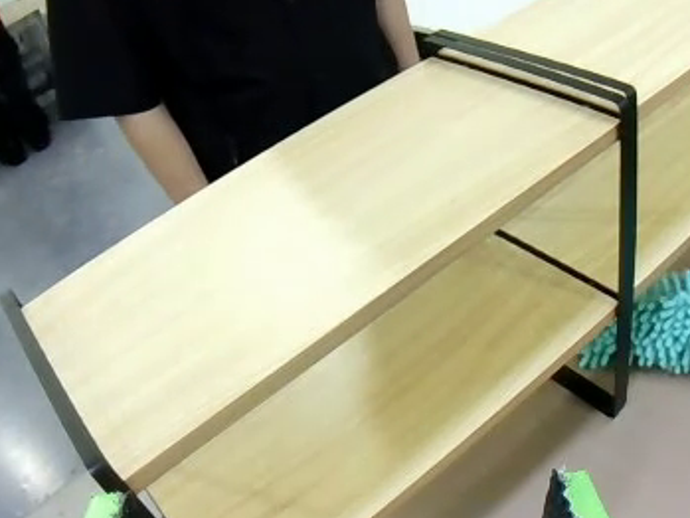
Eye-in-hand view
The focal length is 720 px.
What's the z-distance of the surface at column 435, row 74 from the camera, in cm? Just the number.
56.7

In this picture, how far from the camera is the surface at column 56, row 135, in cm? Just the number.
375.0

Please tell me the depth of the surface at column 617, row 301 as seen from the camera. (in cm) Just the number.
58.2

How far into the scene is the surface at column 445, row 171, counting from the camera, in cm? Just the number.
46.5

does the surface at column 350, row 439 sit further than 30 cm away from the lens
Yes.

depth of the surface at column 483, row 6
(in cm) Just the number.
153.1

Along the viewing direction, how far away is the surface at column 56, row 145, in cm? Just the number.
362.1

